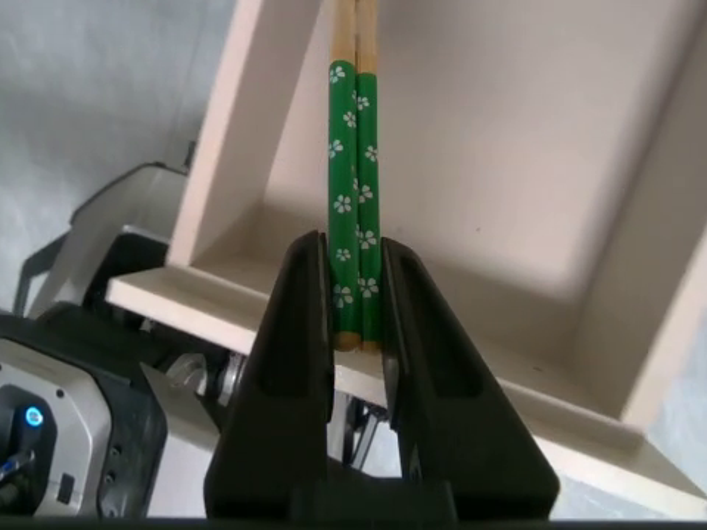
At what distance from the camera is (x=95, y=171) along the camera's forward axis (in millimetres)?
905

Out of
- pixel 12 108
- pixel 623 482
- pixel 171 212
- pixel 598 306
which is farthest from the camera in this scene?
pixel 12 108

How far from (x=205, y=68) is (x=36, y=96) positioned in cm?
36.6

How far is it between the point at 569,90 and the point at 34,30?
962mm

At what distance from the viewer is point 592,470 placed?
0.951ft

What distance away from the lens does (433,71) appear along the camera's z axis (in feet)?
1.51

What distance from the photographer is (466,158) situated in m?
0.47

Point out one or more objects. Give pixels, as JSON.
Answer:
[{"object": "chopsticks", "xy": [348, 162]}]

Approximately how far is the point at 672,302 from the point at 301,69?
14.06 inches

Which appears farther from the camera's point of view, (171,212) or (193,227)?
(171,212)

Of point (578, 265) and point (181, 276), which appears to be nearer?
point (181, 276)

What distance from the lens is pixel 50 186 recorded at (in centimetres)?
92.5

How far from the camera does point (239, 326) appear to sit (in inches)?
11.92

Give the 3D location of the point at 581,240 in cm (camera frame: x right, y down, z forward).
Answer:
(21.0, -2.3, 46.5)

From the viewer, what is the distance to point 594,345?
1.389ft

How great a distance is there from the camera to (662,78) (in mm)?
436

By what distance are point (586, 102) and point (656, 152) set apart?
0.07 meters

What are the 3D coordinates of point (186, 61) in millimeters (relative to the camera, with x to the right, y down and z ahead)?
(-304, -370, 844)
